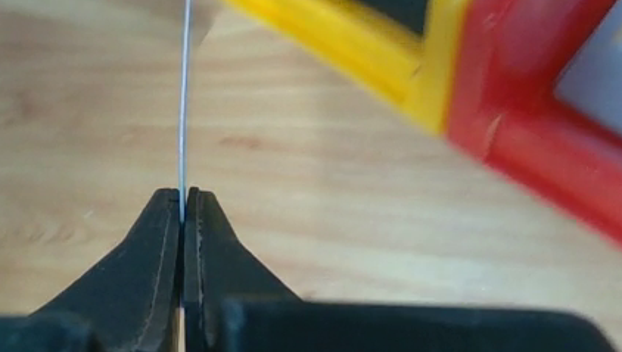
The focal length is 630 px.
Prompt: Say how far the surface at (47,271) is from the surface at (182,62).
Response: 17.8cm

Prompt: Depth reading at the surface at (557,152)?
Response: 20.6cm

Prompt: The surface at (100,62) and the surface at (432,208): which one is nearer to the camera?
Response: The surface at (432,208)

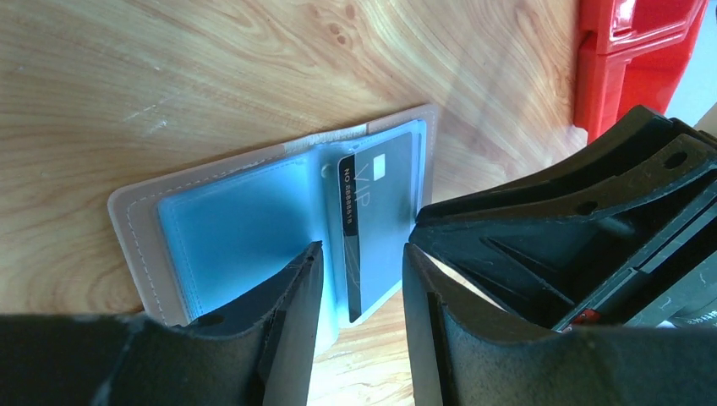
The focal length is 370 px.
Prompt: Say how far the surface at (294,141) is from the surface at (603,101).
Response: 35.0cm

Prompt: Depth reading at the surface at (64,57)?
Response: 8.6cm

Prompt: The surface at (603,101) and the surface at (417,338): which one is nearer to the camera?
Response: The surface at (417,338)

